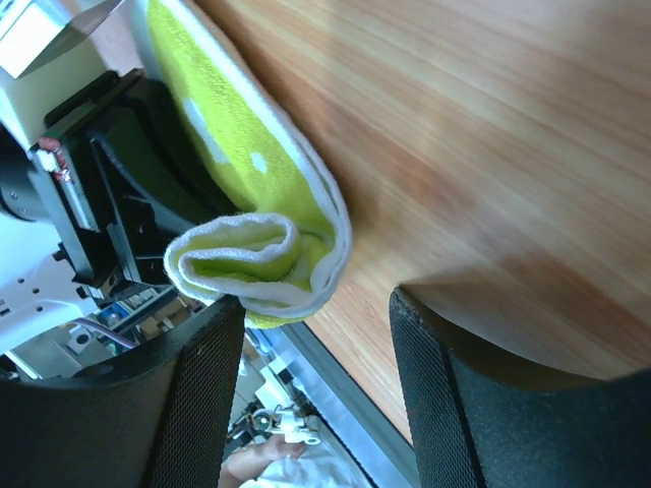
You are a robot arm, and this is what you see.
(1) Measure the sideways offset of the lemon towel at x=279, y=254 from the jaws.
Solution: It comes to 1.2 centimetres left.
